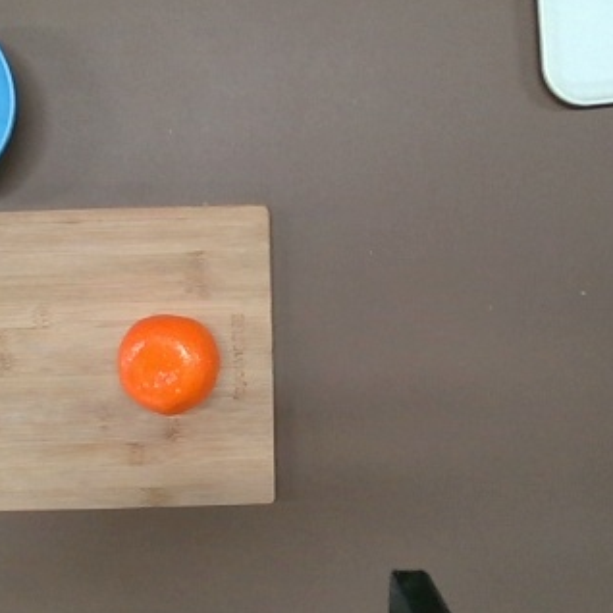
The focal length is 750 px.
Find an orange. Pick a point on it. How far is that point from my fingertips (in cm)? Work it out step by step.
Where the fingertips would meet: pixel (171, 587), depth: about 16.4 cm
Orange: pixel (166, 353), depth: about 52.3 cm
Ahead = object depth - fingertip depth = 52.3 - 16.4 = 35.9 cm
Right of the fingertips: about -2.6 cm
Down from the fingertips: about -2.8 cm
Distance = sqrt(ahead^2 + right^2 + down^2) = sqrt(35.9^2 + (-2.6)^2 + (-2.8)^2) = 36.1 cm
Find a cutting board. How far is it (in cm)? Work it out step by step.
Pixel: (64, 278)
Edges: (62, 211), (68, 508)
Size in the image = sqrt((68 - 62)^2 + (508 - 211)^2) = 297 px
Physical size: about 23.6 cm
Distance = focal length * physical size / size in the image = 750 * 23.6 / 297 = 59.6 cm
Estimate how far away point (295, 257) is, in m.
0.589
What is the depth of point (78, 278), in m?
0.579
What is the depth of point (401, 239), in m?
0.588
